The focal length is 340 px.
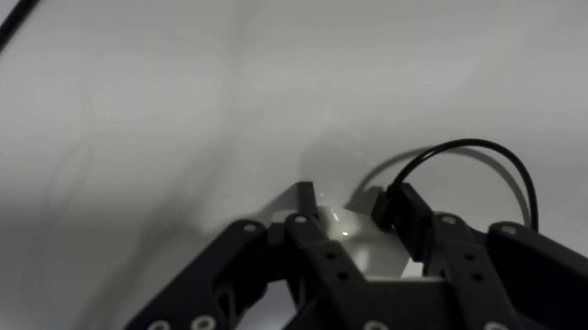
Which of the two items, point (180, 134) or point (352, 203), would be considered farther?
point (352, 203)

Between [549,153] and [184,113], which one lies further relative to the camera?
[549,153]

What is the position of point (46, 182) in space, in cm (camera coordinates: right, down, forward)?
(-10.6, 0.7, 14.4)

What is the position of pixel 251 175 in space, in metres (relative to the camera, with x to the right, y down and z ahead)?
(-0.021, 0.004, 0.164)

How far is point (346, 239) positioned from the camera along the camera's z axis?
15.4 centimetres

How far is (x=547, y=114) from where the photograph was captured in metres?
0.196

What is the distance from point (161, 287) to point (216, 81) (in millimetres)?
106

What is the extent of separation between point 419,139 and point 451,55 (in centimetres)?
4.5

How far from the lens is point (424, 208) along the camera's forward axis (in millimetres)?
137

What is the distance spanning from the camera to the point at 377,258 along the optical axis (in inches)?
6.17

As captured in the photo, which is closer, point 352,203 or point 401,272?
point 401,272

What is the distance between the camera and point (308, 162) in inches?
6.64

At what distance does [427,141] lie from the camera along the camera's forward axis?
7.14 inches

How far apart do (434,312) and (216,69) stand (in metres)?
0.122

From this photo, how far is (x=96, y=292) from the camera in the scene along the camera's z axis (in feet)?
0.532

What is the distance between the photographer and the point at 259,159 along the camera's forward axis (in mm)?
162

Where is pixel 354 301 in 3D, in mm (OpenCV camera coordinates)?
(13, 31, 76)

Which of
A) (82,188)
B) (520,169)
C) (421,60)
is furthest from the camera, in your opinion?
(520,169)

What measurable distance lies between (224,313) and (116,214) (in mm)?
88

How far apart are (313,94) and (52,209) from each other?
127 millimetres

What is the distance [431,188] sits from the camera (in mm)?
191

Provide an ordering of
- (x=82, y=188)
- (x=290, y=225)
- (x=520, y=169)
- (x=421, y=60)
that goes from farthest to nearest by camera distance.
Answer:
(x=520, y=169) → (x=421, y=60) → (x=82, y=188) → (x=290, y=225)
